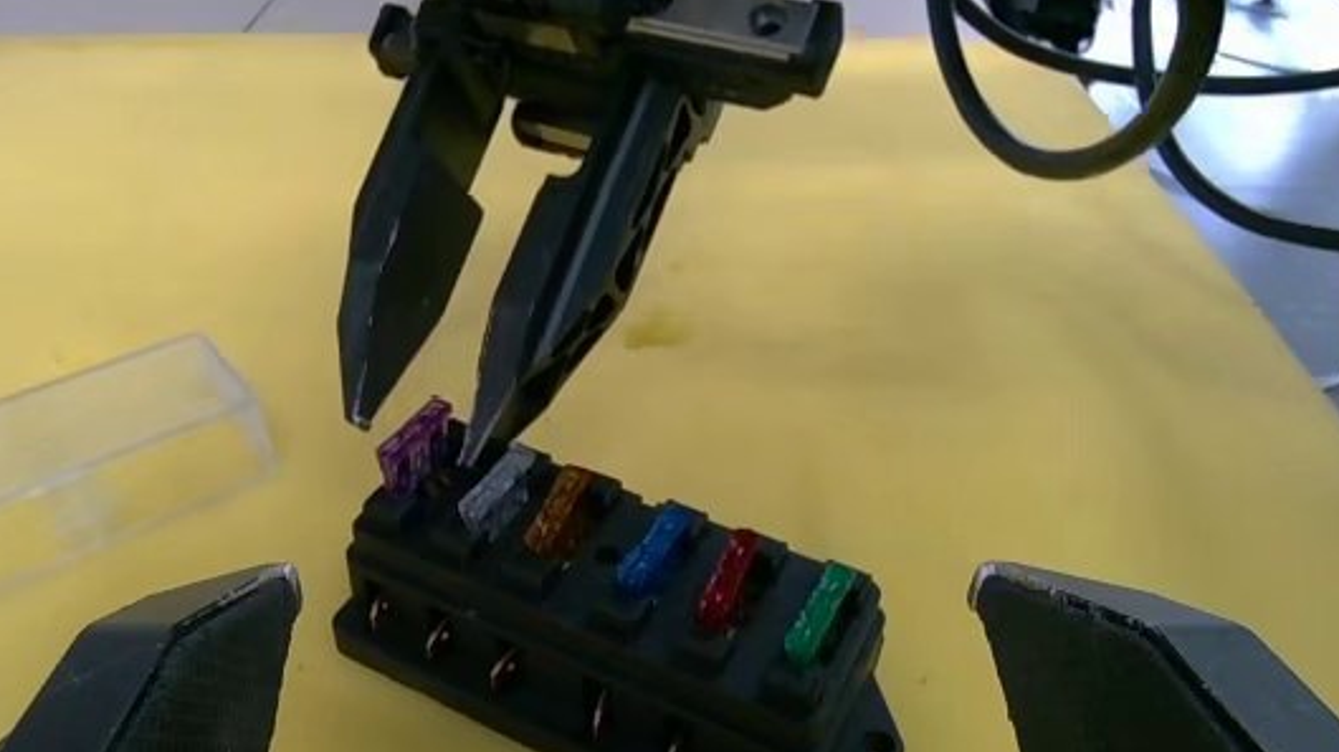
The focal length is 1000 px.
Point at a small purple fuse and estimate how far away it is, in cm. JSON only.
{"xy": [408, 457], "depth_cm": 17.9}
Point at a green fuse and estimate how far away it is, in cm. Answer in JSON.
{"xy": [803, 644], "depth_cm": 14.8}
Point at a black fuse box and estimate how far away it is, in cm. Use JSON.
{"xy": [735, 740], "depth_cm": 15.3}
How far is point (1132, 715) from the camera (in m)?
0.076
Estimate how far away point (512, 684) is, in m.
0.173
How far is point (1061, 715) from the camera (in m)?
0.087
